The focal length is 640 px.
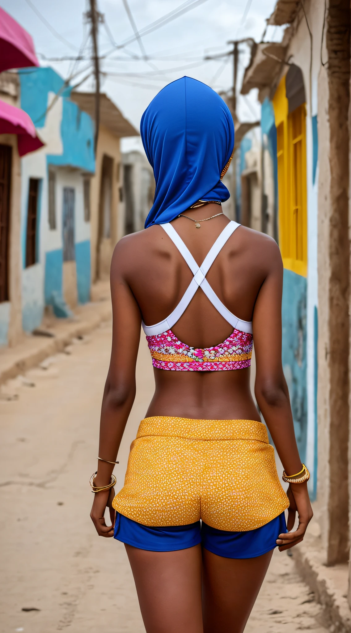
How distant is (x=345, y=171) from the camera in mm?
2961

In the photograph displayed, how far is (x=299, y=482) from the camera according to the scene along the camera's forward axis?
1645 millimetres

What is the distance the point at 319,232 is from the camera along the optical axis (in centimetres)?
322

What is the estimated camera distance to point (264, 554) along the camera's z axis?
157 centimetres

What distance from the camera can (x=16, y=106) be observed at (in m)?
9.66

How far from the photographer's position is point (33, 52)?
295 inches

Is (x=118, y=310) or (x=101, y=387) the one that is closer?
(x=118, y=310)

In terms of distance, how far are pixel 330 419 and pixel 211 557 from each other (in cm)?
157

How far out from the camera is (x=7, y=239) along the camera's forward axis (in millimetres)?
9492

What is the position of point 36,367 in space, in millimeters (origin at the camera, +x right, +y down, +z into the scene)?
(-1935, 714, 9000)

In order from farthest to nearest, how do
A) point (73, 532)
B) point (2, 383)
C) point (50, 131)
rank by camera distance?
point (50, 131), point (2, 383), point (73, 532)

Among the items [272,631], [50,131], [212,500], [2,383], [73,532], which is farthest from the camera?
[50,131]

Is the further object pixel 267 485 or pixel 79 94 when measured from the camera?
pixel 79 94

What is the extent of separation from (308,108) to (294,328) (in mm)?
1606

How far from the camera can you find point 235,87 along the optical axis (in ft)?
67.5

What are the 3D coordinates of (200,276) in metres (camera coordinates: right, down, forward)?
(0.06, -0.09, 1.52)

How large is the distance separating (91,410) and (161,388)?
5263 mm

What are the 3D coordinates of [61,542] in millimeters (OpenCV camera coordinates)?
(-677, 1346, 3832)

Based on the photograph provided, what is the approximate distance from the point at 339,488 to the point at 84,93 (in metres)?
12.6

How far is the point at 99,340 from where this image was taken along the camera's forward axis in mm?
11359

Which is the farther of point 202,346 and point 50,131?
point 50,131

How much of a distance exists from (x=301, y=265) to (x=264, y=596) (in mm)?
2222

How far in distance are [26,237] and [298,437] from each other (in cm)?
798
